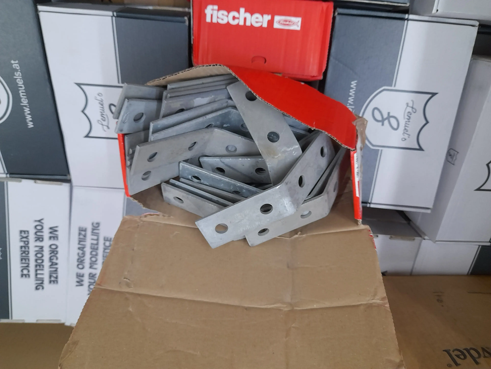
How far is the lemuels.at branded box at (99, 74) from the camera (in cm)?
61.6
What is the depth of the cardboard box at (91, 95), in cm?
61.6
